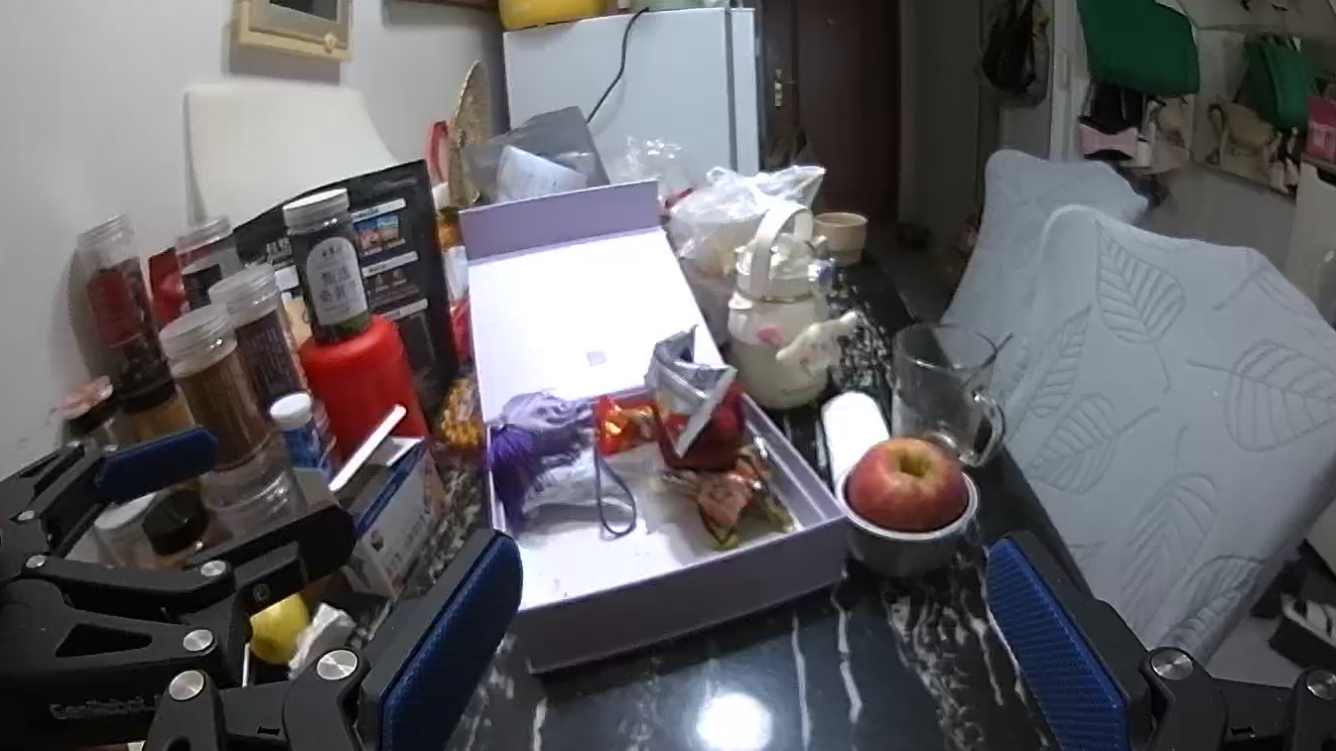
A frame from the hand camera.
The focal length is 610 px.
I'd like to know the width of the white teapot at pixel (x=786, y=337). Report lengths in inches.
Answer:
4.1 in
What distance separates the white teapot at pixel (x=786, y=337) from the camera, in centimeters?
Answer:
55.0 cm
